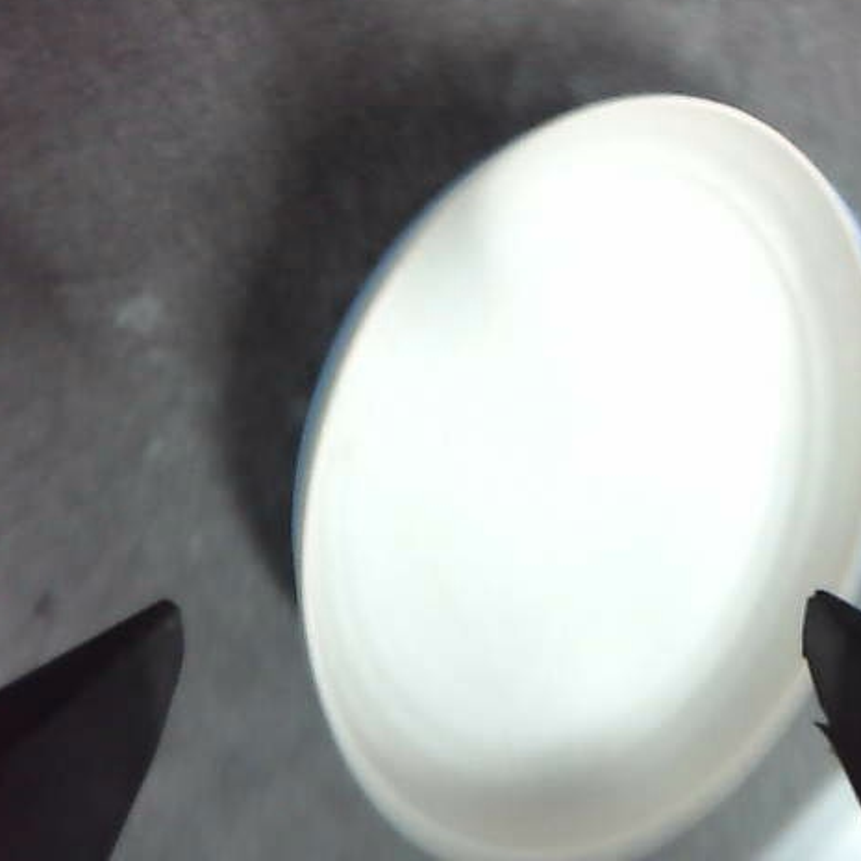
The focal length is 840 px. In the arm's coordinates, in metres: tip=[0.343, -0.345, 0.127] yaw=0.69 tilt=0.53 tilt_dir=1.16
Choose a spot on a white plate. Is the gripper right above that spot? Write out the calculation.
White plate: pixel (600, 430)
Going straight down, the gripper lands at: (335, 506)
Error right in the picture ≈ 0.081 m
Error up in the picture ≈ 0.011 m
Picture right, in the arm's axes = (cos(yaw), sin(yaw)) = (cos(0.69), sin(0.69)) = (0.771, 0.637)
Picture up, in the arm's axes = (-sin(yaw), cos(yaw)) = (-0.637, 0.771)
Move = error right × picture right + error up × picture up = 0.081 × (0.771, 0.637) + 0.011 × (-0.637, 0.771) = (0.055, 0.060) m
Goal = tip + move = (0.343, -0.345) + (0.055, 0.060) = (0.398, -0.285) m
Length of the move = √(0.055² + 0.060²) = 0.081 m
Lined up (within 0.02 m)? 0.081 ≥ 0.02, so no
